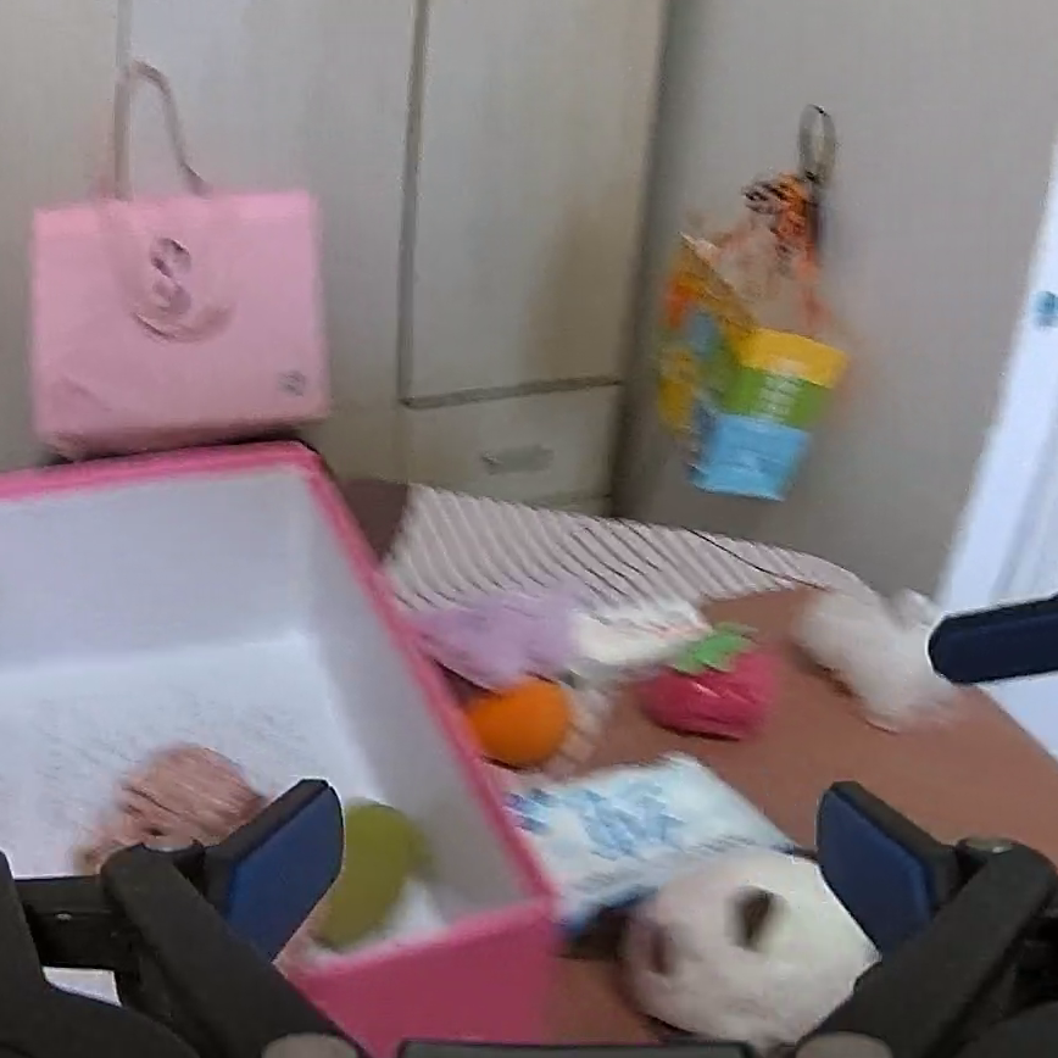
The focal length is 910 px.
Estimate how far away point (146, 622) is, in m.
0.425
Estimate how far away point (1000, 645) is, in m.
0.185
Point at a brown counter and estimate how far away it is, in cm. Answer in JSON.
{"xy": [989, 758], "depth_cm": 45.7}
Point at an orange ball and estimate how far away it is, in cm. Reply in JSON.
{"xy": [519, 720], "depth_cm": 40.0}
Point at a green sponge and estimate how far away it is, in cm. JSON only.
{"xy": [372, 879], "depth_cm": 30.7}
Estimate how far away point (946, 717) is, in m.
0.481
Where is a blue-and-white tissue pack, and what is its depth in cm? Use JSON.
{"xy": [635, 824], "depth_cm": 36.4}
